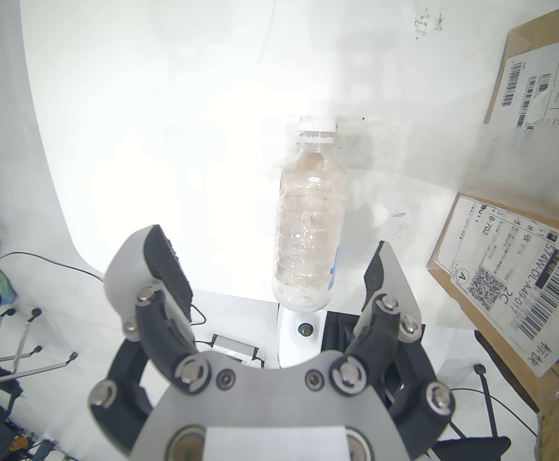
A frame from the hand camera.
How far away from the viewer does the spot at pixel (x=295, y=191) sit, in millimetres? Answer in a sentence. The spot at pixel (x=295, y=191) lies at roughly 177 millimetres from the camera.
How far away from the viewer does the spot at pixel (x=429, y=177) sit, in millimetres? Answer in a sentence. The spot at pixel (x=429, y=177) lies at roughly 200 millimetres from the camera.
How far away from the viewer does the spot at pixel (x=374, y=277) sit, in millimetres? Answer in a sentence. The spot at pixel (x=374, y=277) lies at roughly 107 millimetres from the camera.
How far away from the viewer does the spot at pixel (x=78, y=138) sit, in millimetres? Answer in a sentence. The spot at pixel (x=78, y=138) lies at roughly 229 millimetres from the camera.
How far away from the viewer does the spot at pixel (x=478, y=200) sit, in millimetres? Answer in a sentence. The spot at pixel (x=478, y=200) lies at roughly 180 millimetres from the camera.
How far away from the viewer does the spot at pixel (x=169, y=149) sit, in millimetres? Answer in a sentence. The spot at pixel (x=169, y=149) lies at roughly 222 millimetres from the camera.
